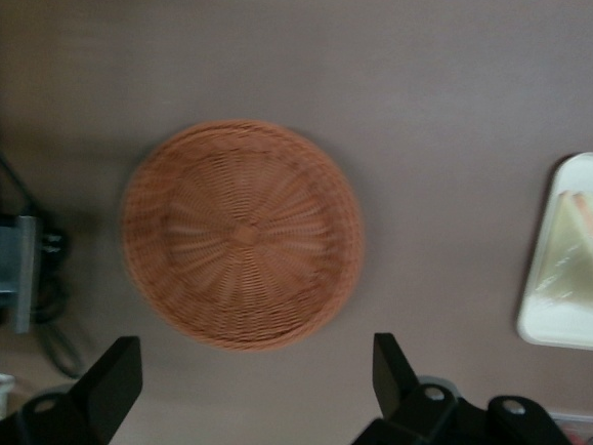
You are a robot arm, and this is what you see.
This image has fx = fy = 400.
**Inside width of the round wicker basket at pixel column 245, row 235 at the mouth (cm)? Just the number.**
27.2

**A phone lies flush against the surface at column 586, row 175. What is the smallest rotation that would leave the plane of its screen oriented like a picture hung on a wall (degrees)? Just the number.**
89

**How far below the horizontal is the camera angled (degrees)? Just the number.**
73

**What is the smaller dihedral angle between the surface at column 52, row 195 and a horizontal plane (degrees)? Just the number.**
0

